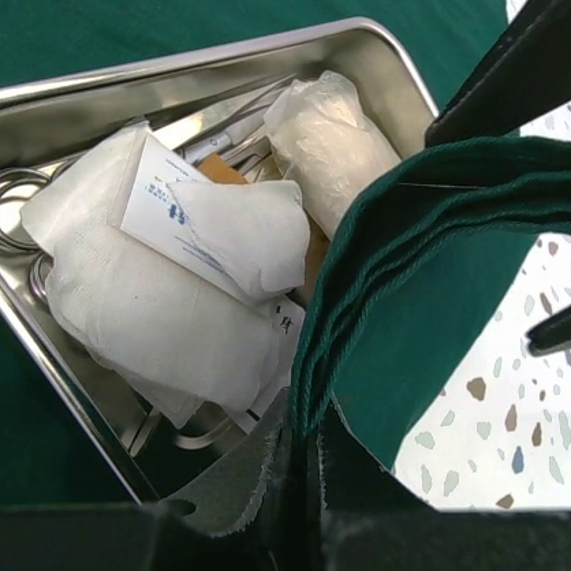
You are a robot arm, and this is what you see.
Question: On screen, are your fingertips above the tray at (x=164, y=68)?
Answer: no

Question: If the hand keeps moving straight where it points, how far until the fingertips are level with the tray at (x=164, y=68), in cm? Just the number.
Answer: 10.4

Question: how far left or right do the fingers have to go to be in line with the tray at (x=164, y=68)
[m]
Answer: left 0.052

